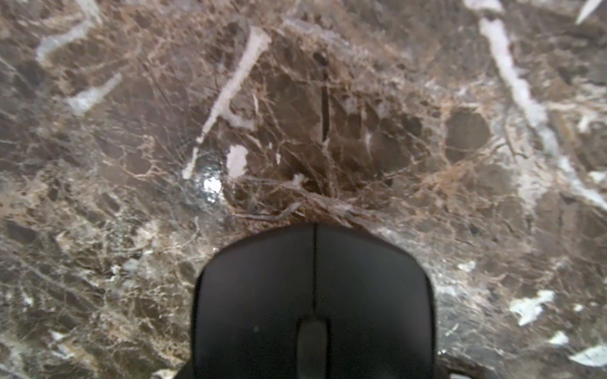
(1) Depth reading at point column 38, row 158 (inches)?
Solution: about 4.3 in
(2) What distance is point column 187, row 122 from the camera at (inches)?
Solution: about 4.0 in
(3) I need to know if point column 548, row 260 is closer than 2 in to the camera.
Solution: no
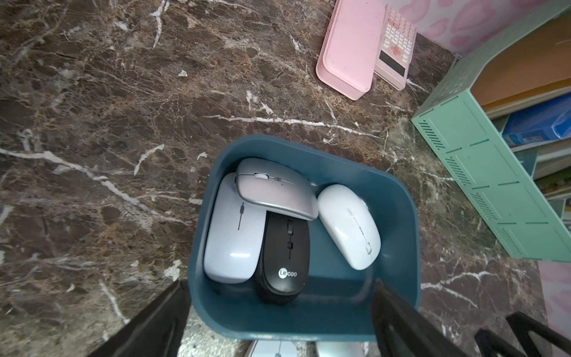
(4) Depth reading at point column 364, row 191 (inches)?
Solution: about 10.8 in
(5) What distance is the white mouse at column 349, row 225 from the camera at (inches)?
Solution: about 9.7 in
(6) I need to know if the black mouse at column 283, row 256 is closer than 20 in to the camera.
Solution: yes
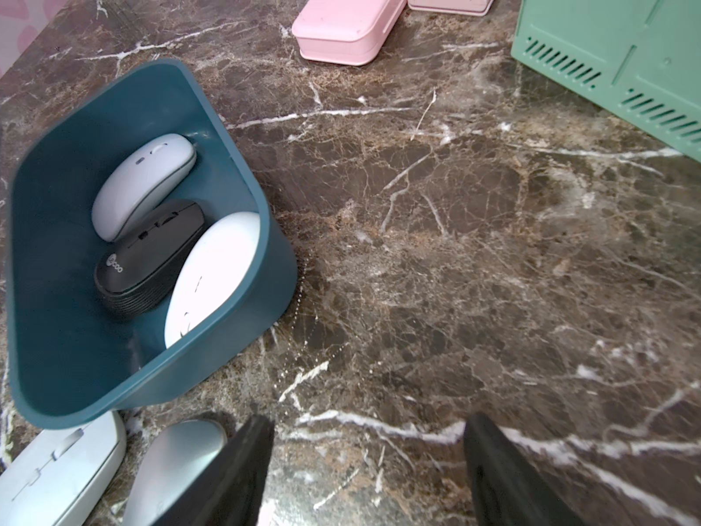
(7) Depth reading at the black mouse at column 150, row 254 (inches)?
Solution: about 8.8 in
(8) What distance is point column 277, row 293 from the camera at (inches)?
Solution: about 7.2 in
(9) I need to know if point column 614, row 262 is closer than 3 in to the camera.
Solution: no
